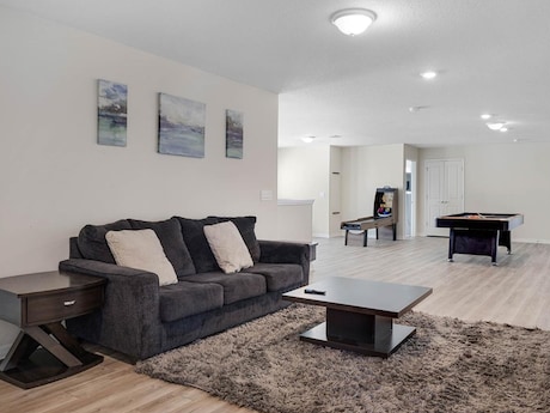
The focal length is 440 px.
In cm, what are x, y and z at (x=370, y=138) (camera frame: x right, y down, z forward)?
(209, -149, 945)

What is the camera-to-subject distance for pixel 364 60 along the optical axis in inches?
162

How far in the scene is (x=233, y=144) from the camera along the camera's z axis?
485cm

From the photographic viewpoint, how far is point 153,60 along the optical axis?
4027 millimetres

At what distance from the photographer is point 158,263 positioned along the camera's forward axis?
3.33m

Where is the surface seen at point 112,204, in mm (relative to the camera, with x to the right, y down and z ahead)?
(-1348, -20, 3717)

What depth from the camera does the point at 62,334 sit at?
2914 mm

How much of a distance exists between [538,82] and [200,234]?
4027 millimetres

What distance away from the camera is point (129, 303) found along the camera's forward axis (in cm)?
286

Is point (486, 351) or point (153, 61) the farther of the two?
point (153, 61)

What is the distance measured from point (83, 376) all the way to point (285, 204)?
3.78m

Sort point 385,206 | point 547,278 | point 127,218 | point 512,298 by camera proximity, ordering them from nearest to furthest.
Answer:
point 127,218 → point 512,298 → point 547,278 → point 385,206

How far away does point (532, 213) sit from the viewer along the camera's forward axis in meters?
10.0

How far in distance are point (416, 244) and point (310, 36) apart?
281 inches

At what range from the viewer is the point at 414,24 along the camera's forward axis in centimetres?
320

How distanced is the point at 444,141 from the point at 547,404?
28.4 feet

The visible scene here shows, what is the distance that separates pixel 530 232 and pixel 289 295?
29.9 feet

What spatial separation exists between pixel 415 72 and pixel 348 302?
2707mm

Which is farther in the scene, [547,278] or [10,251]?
[547,278]

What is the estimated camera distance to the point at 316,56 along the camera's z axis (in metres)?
4.02

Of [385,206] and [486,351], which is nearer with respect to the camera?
[486,351]

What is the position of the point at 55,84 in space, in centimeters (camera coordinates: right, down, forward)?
(-164, -91, 335)

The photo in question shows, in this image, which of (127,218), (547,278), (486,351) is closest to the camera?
(486,351)
